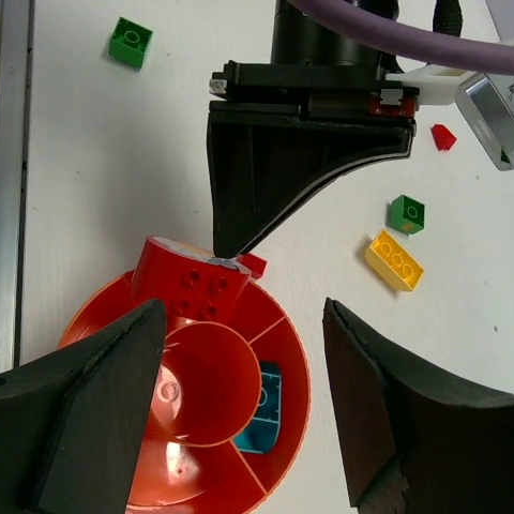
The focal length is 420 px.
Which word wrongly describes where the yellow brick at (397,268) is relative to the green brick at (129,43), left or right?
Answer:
left
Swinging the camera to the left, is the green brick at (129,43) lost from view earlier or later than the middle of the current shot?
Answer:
later
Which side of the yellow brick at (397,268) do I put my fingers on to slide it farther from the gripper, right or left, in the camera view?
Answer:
left
